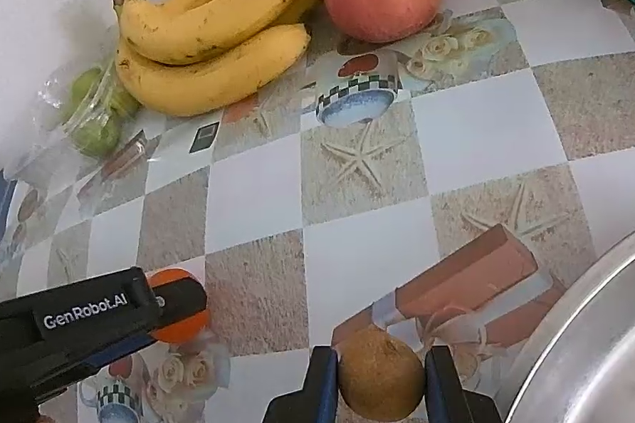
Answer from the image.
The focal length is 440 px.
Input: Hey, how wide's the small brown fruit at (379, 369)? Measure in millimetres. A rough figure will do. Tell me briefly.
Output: roughly 28mm
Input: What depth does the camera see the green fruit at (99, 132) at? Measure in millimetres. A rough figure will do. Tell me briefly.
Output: Depth: 309mm.
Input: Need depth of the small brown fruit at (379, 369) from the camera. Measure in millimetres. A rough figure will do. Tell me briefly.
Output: Close to 116mm.
